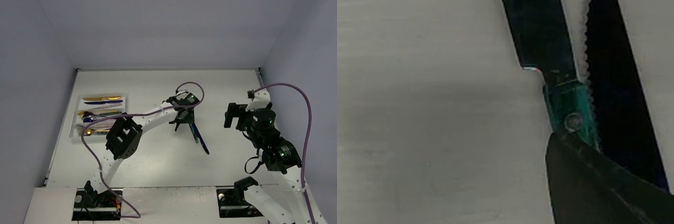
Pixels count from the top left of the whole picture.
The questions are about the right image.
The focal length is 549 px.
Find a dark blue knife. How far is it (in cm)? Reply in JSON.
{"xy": [620, 72], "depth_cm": 17.9}
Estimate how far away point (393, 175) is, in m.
0.19
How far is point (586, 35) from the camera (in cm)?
17.5
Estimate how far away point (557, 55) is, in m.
0.17
